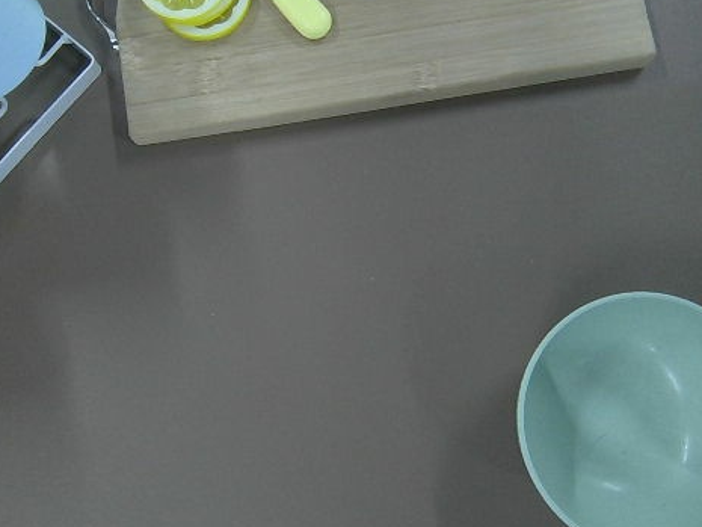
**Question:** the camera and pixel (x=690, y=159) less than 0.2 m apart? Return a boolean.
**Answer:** false

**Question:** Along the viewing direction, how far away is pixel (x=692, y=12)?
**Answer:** 0.469 m

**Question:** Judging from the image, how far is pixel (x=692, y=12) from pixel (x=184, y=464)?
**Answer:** 0.429 m

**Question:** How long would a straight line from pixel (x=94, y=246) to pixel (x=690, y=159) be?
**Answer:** 0.376 m

